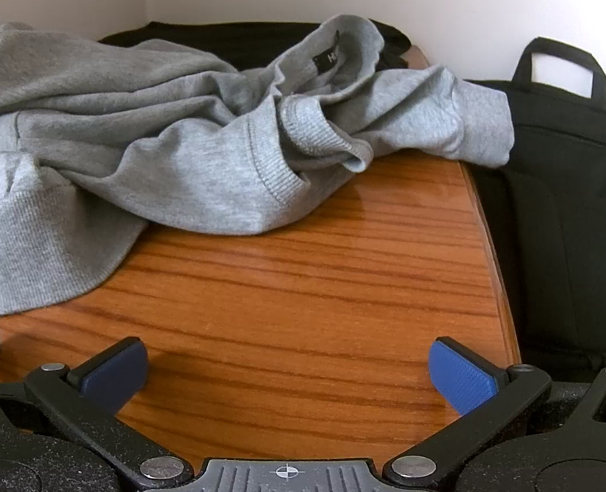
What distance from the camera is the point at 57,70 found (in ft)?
0.600

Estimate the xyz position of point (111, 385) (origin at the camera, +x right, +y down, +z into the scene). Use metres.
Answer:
(-0.048, 0.035, 0.097)

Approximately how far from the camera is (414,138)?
0.271 m

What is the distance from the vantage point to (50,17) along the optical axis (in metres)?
0.334

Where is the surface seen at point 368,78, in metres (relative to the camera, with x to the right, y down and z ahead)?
(0.047, -0.117, 0.284)

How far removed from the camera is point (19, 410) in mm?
70

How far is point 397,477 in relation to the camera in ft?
0.185

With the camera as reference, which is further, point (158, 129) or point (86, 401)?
point (158, 129)

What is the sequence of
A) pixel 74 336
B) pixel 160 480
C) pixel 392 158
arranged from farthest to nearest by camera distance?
pixel 392 158, pixel 74 336, pixel 160 480

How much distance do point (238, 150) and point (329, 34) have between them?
0.492 feet

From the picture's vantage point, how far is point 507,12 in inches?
20.56

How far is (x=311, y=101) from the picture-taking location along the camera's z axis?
0.668 feet

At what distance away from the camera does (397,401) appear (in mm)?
141

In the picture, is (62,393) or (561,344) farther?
(561,344)

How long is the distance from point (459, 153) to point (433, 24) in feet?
1.268

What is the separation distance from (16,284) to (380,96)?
24.5 centimetres

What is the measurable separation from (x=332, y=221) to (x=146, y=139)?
4.18 inches

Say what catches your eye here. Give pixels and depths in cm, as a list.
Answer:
- black bag (578, 202): 50.6 cm
- neck label (329, 58): 28.4 cm
